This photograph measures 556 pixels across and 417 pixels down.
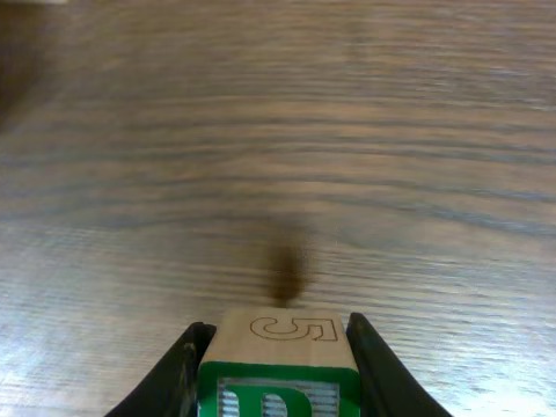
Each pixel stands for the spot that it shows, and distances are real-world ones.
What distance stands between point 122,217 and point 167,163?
0.072ft

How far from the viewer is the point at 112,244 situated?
11.6 cm

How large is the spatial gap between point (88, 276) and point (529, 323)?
5.45 inches

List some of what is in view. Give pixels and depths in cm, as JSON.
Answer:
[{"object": "wooden cube", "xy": [279, 377], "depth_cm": 6.8}]

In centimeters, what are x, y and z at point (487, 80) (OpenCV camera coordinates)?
(6.1, -3.8, 11.1)

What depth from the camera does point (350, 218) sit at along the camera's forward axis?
0.115 m

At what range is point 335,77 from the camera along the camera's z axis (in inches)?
4.39

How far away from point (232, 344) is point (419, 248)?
6.7 cm

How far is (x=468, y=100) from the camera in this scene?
112mm

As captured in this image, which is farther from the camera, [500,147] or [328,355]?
[500,147]

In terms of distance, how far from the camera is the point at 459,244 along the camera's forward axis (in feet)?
0.377

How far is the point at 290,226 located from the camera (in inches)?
4.54

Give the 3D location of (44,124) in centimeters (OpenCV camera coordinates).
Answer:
(-7.2, -2.6, 11.3)

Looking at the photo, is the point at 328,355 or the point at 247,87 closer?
the point at 328,355

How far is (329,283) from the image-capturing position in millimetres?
117

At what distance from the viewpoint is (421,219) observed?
0.376 feet

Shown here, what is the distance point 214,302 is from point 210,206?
0.030 m
